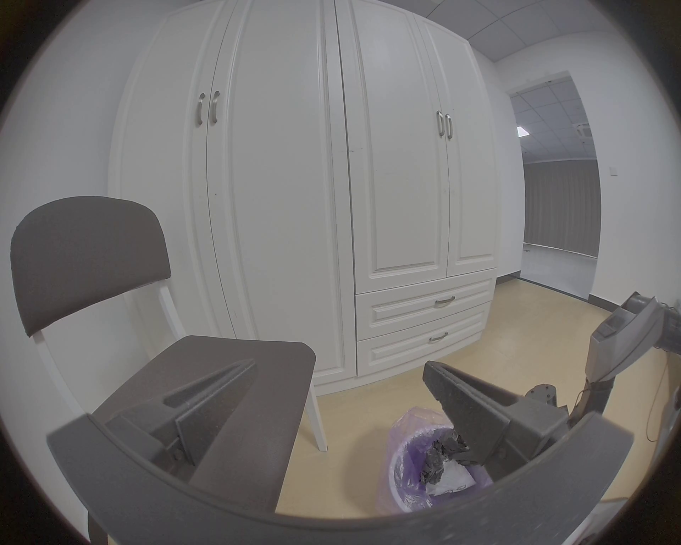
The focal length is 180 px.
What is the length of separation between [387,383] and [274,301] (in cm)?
60.0

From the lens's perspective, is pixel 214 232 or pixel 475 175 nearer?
pixel 214 232

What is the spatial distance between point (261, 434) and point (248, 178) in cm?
53.8

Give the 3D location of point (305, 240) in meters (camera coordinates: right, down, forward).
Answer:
(-0.097, -0.092, 0.508)

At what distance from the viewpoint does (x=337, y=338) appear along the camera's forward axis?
24.16 inches

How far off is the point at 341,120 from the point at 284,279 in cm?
50.0

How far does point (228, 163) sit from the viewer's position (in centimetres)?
40.1

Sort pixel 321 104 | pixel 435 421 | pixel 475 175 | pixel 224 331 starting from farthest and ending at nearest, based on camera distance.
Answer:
pixel 475 175
pixel 224 331
pixel 321 104
pixel 435 421

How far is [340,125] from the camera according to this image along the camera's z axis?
0.45 meters

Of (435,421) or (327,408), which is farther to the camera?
(327,408)

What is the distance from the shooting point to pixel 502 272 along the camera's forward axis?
158.3 cm

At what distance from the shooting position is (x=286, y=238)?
0.49 meters

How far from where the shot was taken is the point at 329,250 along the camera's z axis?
533 millimetres

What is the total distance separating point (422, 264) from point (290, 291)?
46.7 cm

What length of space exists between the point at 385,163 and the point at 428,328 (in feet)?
2.15

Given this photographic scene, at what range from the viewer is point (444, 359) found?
811mm

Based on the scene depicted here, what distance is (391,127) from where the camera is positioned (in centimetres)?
48.4

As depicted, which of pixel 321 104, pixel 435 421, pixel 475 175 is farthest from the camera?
pixel 475 175

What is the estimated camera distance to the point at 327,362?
0.63 metres

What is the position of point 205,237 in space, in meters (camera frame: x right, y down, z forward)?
(-0.370, -0.097, 0.432)

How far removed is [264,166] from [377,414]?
35.25 inches

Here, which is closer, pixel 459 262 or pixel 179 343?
pixel 179 343

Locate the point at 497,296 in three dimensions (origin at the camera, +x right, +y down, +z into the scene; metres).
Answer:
(1.485, 0.225, 1.388)
